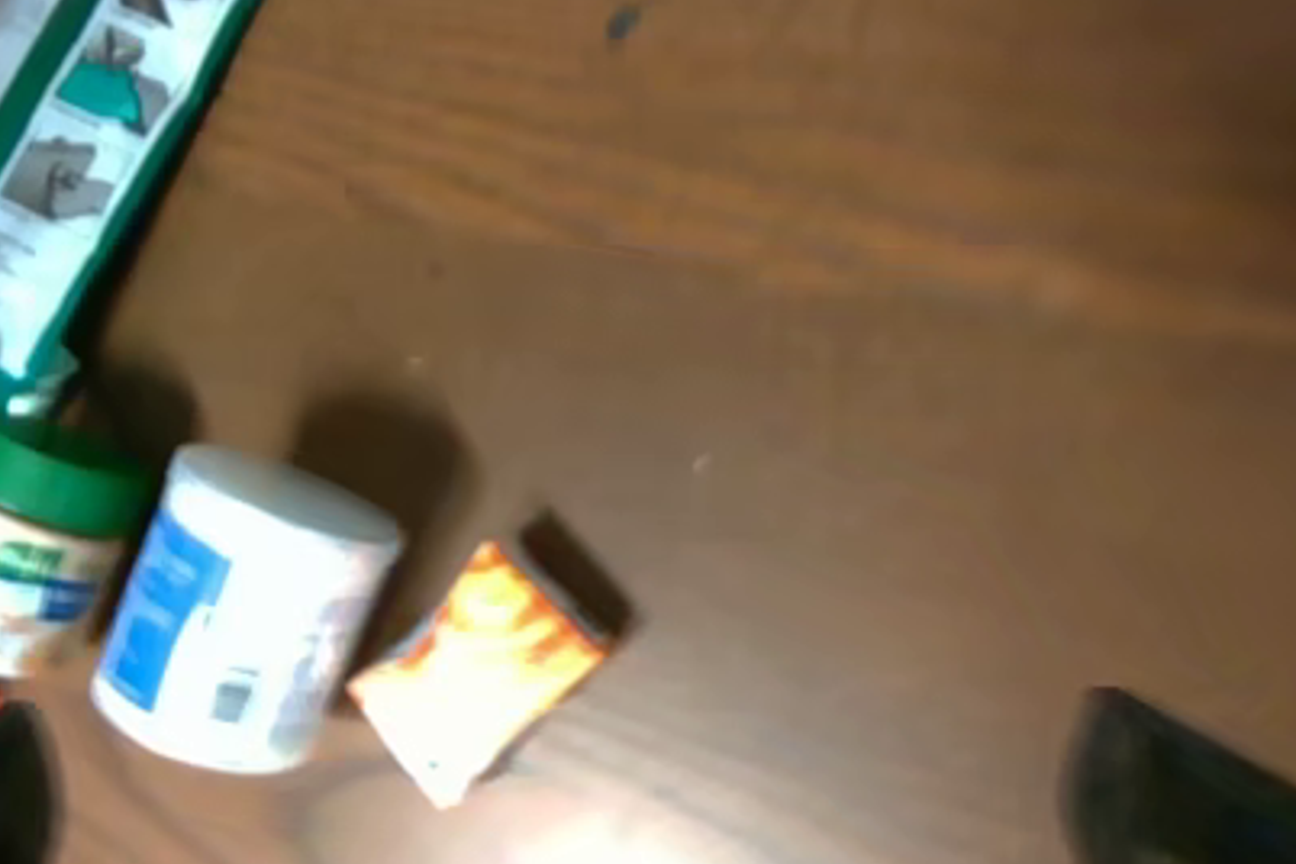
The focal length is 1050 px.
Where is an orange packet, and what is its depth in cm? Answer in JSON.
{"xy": [504, 649], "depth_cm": 32.7}
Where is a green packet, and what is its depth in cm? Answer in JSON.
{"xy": [11, 198], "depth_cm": 43.0}
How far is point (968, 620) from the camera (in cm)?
30.9
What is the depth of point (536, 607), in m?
0.327
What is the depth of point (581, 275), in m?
0.368
